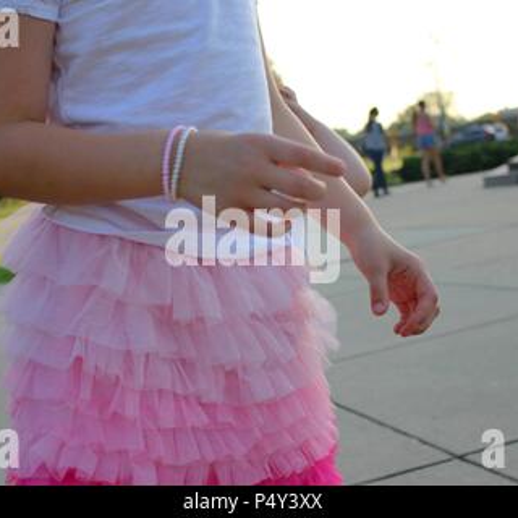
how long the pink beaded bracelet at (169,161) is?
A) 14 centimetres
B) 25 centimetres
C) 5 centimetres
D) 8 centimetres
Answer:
C) 5 centimetres
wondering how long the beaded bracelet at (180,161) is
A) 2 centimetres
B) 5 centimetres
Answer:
B) 5 centimetres
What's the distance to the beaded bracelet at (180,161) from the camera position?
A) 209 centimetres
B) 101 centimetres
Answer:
B) 101 centimetres
